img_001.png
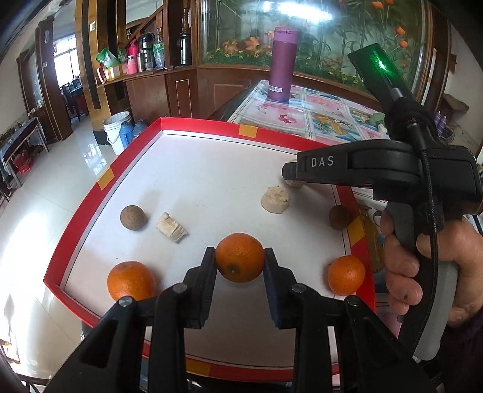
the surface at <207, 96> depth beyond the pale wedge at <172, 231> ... 114.3 cm.
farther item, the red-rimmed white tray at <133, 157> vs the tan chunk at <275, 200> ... The red-rimmed white tray.
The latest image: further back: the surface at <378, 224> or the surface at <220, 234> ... The surface at <378, 224>.
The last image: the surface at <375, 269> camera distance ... 14.5 cm.
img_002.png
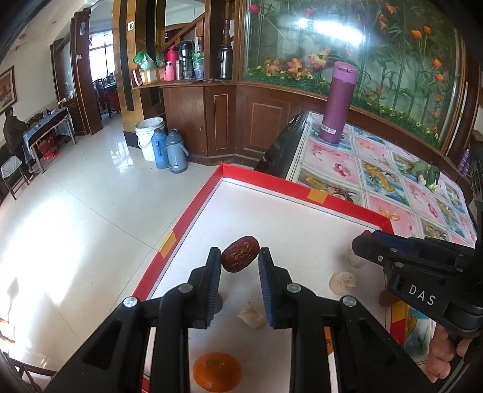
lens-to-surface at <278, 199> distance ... 24.6 cm.
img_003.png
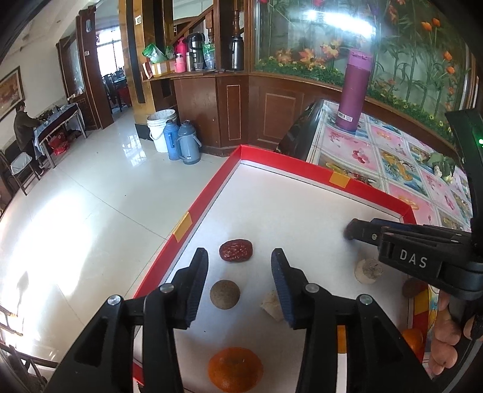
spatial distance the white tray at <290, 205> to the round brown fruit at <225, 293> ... 12.1 cm.
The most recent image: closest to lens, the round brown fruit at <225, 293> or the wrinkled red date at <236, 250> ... The round brown fruit.
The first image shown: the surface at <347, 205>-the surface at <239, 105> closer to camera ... The surface at <347, 205>.
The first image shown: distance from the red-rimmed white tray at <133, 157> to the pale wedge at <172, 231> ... 13.2 cm.
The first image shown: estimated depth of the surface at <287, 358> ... 9.4 cm.
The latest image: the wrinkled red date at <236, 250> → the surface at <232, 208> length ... 5.7 cm.
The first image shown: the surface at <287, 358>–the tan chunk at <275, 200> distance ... 13.4 cm.
